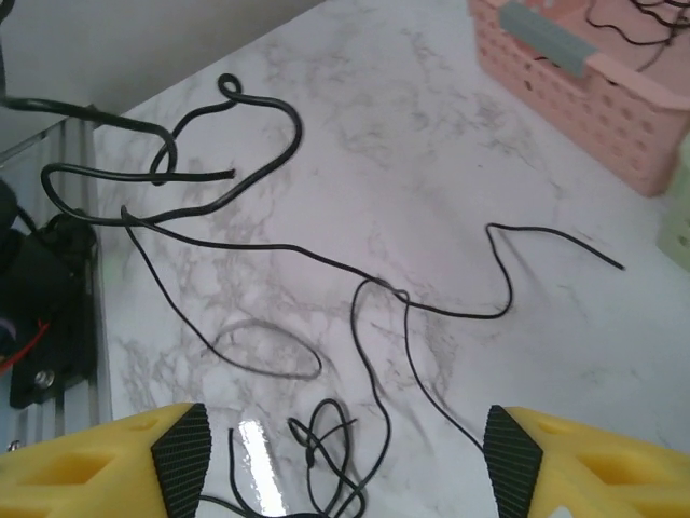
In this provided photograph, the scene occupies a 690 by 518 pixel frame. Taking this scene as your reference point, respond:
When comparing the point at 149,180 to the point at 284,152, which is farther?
the point at 149,180

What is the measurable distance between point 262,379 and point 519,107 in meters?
0.288

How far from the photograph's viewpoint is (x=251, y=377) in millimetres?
287

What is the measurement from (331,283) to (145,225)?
212mm

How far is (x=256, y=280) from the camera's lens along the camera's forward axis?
0.330m

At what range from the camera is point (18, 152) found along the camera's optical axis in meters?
0.564

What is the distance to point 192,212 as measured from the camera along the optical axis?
39.2 centimetres

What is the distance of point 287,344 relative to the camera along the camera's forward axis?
29.2cm

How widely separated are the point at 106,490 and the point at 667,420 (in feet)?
0.807

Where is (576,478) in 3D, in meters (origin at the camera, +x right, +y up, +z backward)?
(0.034, -0.032, -0.062)

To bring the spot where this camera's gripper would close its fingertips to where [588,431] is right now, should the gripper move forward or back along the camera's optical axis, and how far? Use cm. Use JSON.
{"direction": "back", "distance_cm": 1.8}

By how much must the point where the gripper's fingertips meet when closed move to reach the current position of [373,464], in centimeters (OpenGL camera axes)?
(1.5, -7.7, -14.3)

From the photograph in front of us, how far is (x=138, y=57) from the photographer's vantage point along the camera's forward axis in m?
0.552

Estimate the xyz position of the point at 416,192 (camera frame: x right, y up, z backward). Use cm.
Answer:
(5.5, 5.4, -32.8)

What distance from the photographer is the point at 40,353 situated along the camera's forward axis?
340mm

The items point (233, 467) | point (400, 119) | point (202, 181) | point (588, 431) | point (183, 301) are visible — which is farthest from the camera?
point (202, 181)

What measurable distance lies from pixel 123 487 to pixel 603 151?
31.6 centimetres

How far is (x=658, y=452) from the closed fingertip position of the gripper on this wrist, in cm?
5.6

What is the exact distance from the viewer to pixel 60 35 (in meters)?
0.504

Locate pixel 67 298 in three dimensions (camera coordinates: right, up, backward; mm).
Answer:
(-238, -31, -362)

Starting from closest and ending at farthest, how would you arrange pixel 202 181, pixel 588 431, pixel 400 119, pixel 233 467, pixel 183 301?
pixel 588 431 < pixel 233 467 < pixel 183 301 < pixel 400 119 < pixel 202 181

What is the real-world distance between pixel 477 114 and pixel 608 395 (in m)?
0.234

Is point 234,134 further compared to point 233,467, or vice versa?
point 234,134

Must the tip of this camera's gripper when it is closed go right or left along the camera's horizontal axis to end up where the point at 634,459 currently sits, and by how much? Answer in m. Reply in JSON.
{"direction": "right", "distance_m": 0.047}

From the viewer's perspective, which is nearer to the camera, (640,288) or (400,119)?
(640,288)

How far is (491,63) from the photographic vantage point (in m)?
0.351

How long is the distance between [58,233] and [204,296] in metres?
0.189
